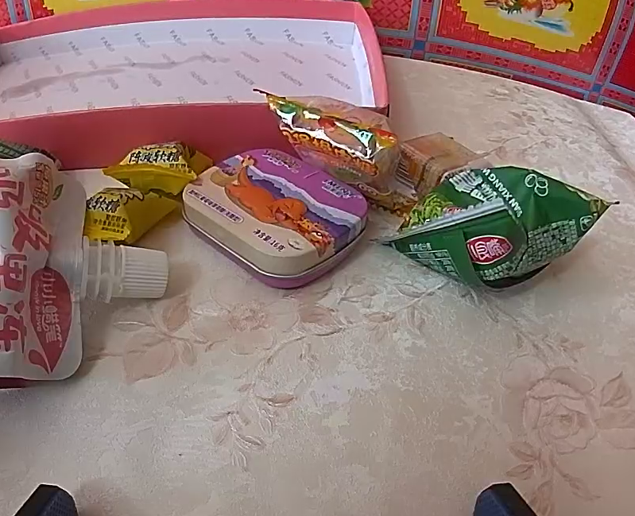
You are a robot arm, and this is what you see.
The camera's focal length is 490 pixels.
- closer to camera (the point at [336, 171] vs the point at [137, 370]): point at [137, 370]
- nearer item, the point at [382, 237] vs the point at [592, 442]: point at [592, 442]
- range the point at [404, 470] to the point at [63, 412] (millimetres): 95
- the point at [63, 412] z distance from camera (millimetres): 118
- camera range to the point at [404, 470] (millimetres): 115
- measured depth of the point at [431, 434] (millimetres): 123
- 3D distance between the point at [382, 237] and the point at [336, 171] (millimetres): 29
